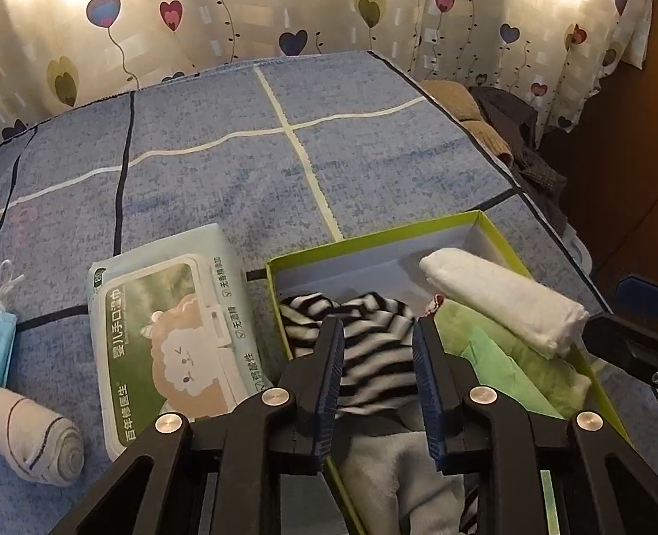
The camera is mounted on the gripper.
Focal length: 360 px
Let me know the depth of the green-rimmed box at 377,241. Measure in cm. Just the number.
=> 21.8
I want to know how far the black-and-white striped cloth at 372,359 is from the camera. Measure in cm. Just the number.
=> 15.2
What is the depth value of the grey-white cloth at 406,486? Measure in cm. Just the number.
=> 12.2
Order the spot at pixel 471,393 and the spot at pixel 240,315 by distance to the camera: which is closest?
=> spot at pixel 471,393
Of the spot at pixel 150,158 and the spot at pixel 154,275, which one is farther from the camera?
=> spot at pixel 150,158
